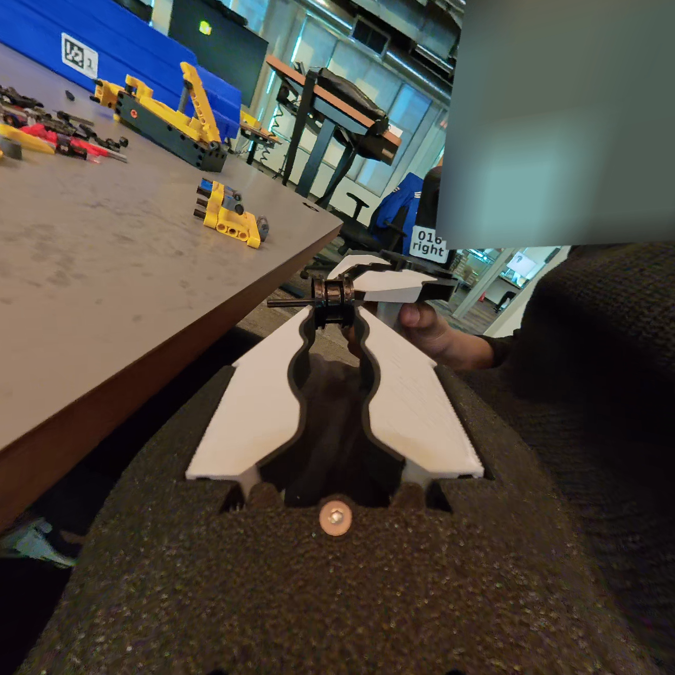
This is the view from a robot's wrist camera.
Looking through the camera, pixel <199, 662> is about 3.7 cm away.
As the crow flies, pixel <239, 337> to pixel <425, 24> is 566.0 cm.
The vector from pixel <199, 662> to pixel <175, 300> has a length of 11.8 cm.
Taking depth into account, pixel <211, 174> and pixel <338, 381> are 30.4 cm apart.
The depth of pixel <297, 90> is 145.4 cm.
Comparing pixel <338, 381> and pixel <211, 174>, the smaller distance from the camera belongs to pixel <338, 381>.
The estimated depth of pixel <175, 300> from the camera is 12.4 cm.
